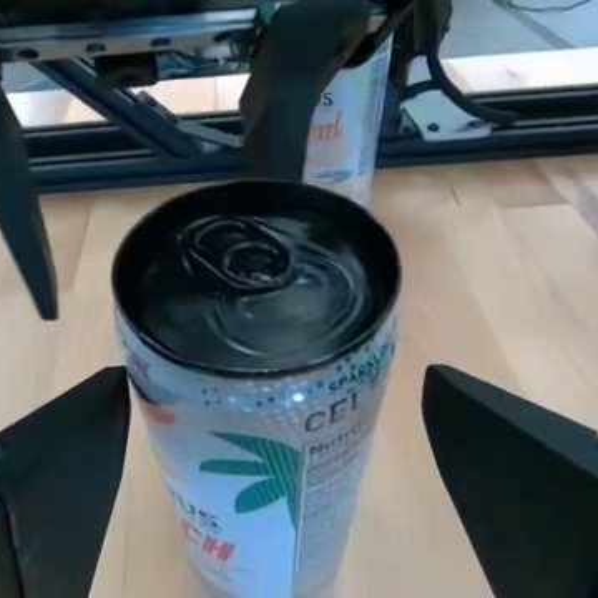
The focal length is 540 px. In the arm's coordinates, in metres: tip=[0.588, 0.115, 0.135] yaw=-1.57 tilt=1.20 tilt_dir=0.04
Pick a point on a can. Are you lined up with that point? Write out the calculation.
Can: pixel (253, 382)
Going straight down, the gripper lands at: (277, 390)
Error right in the picture ~ -0.004 m
Error up in the picture ~ -0.013 m
Picture right, in the arm's axes = (cos(yaw), sin(yaw)) = (cos(-1.57), sin(-1.57)) = (0.001, -1.000)
Picture up, in the arm's axes = (-sin(yaw), cos(yaw)) = (1.000, 0.001)
Move = error right * picture right + error up * picture up = -0.004 * (0.001, -1.000) + (-0.013) * (1.000, 0.001) = (-0.013, 0.004) m
New position = tip + move = (0.588, 0.115) + (-0.013, 0.004) = (0.575, 0.119) m
Length of the move = sqrt((-0.013)**2 + 0.004**2) = 0.014 m
Lined up (within 0.02 m)? 0.014 < 0.02, so yes
